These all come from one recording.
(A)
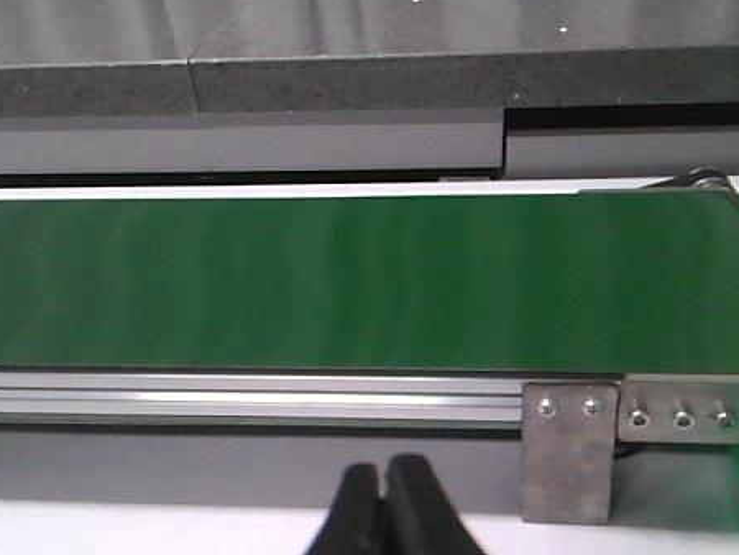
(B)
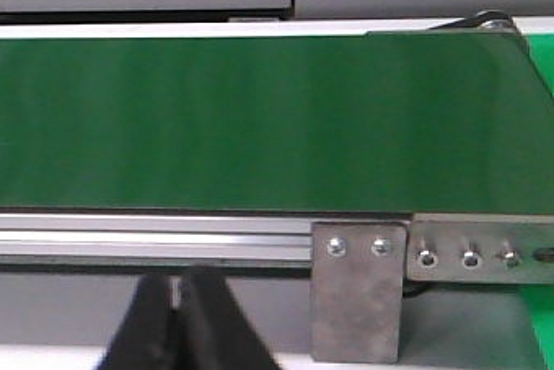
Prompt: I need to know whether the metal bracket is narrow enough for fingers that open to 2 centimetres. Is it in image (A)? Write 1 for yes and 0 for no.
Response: 0

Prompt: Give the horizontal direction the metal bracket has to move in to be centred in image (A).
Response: left

